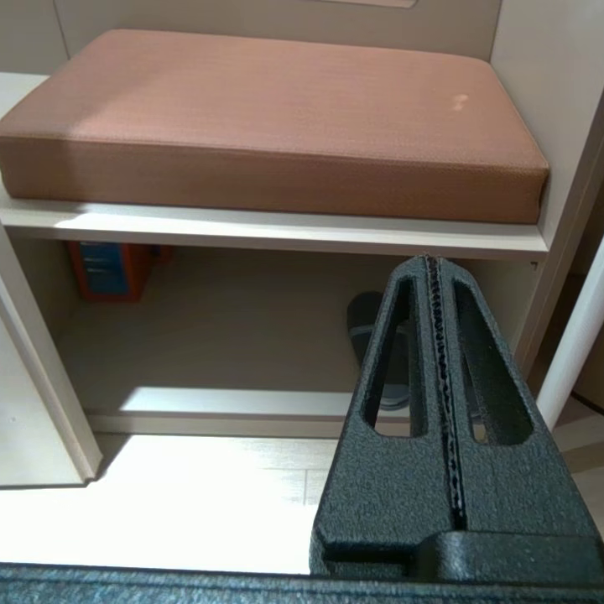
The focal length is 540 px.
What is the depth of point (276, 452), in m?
0.897
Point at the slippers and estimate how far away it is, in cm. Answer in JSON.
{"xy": [361, 317], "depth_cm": 101.7}
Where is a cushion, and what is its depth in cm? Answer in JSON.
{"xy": [267, 117], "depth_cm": 68.9}
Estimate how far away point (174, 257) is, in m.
1.140
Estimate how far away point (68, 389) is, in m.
0.747
